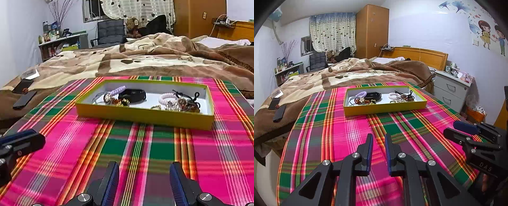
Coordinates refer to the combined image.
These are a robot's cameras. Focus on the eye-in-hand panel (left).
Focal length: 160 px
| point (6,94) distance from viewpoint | 27.0 in |
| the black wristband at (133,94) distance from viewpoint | 16.1 in |
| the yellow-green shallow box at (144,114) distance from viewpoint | 11.5 in |
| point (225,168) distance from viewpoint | 7.2 in |
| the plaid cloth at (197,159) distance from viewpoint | 8.1 in |
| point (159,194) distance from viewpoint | 6.5 in |
